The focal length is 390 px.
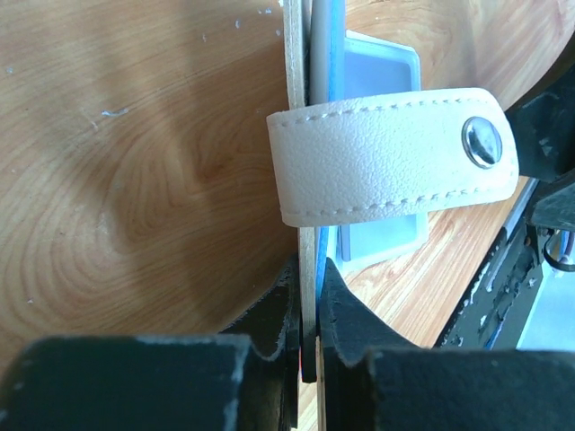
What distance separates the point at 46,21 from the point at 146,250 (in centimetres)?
6.1

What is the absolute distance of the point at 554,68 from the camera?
8.65 inches

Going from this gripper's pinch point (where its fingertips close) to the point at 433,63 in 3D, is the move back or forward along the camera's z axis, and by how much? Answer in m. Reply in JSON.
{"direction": "forward", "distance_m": 0.074}

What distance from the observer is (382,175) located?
0.067 meters

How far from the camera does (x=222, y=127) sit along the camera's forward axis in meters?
0.129

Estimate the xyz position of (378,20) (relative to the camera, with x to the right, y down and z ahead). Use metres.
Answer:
(0.044, -0.094, 0.184)

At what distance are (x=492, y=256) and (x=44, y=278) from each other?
0.313 metres

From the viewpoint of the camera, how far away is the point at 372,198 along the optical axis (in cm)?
6.7

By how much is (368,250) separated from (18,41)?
0.444ft

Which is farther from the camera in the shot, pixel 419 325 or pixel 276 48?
pixel 419 325

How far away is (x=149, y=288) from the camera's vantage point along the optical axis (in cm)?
11.5

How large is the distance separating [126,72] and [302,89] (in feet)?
0.183

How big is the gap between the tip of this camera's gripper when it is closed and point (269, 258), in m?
0.016

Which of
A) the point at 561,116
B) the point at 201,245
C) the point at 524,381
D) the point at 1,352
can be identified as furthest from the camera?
the point at 561,116

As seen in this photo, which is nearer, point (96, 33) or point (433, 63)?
point (96, 33)

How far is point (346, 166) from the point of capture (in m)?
0.069

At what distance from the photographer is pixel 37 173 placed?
0.314 ft

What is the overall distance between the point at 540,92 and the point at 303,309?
0.211 meters

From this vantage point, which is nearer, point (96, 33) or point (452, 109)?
point (452, 109)

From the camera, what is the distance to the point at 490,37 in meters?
0.280

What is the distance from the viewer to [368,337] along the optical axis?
7.6cm

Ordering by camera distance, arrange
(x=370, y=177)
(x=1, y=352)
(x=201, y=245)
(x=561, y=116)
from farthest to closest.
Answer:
(x=561, y=116) > (x=201, y=245) > (x=1, y=352) > (x=370, y=177)

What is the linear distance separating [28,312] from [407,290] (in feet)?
0.585

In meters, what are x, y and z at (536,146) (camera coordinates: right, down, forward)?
(0.151, -0.042, 0.224)

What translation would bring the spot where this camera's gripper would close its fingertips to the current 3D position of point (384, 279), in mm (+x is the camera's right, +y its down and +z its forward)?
(42, 15, 51)

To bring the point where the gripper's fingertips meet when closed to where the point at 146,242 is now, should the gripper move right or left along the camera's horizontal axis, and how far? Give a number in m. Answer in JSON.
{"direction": "left", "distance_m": 0.049}

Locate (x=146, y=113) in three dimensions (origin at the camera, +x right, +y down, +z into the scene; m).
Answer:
(-0.039, -0.029, 0.112)
